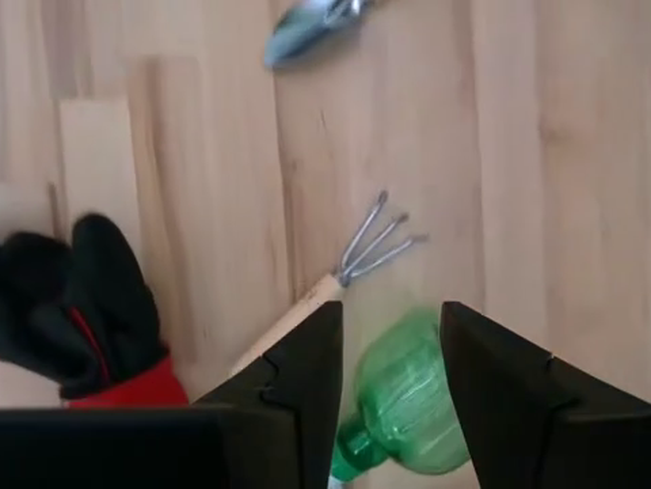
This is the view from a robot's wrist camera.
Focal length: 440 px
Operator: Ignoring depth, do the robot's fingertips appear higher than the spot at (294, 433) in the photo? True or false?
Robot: true
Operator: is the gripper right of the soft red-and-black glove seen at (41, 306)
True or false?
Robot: true
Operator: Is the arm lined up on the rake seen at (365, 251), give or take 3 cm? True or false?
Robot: false
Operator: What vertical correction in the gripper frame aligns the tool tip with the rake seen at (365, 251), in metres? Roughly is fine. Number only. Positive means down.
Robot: 0.05
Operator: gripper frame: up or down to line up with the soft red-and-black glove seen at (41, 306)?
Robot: down
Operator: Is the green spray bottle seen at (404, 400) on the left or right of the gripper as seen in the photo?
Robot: right
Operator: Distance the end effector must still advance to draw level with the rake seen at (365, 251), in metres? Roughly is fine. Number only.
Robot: 0.18
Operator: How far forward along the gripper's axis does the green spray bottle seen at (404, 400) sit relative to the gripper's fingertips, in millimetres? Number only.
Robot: 98
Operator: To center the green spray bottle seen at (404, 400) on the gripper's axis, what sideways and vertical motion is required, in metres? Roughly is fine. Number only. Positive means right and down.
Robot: (0.02, 0.10)
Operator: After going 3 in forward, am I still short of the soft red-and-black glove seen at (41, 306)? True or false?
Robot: true
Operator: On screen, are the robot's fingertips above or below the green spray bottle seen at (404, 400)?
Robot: above
